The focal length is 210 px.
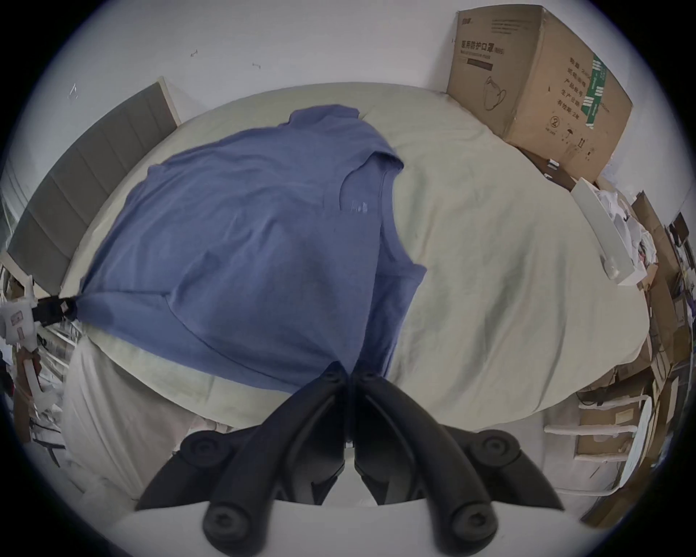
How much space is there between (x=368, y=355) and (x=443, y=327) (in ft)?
0.252

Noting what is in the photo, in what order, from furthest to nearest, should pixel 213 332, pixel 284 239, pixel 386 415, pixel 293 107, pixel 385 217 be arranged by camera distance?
1. pixel 293 107
2. pixel 385 217
3. pixel 284 239
4. pixel 213 332
5. pixel 386 415

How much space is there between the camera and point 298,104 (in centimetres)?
51.3

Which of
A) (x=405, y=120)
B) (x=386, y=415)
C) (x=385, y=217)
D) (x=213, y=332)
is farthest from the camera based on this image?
(x=405, y=120)

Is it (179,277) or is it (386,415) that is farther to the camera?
(179,277)

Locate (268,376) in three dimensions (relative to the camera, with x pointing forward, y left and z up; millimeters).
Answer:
(154, 67, -83)

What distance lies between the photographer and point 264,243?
19.6cm

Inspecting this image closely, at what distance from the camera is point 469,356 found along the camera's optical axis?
16.3cm

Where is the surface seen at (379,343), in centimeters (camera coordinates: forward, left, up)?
(16.5, -2.7, -5.4)

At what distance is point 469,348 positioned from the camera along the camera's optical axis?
16.6 cm

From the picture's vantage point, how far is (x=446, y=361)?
163 mm

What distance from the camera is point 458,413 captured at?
0.140 metres

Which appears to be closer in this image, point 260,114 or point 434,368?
point 434,368

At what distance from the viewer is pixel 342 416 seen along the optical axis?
81 mm

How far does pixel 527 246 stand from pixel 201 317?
404 mm

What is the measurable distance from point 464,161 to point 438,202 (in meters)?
0.157

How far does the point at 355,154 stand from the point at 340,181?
52 mm

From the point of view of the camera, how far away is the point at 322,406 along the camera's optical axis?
0.225 feet

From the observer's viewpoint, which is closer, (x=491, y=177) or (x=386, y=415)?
(x=386, y=415)

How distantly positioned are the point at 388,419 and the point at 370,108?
2.116ft

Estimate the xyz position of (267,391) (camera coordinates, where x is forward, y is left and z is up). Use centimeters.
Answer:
(15.2, 6.9, -9.7)

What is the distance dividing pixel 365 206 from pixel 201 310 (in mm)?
207

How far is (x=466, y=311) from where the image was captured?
18.2 cm
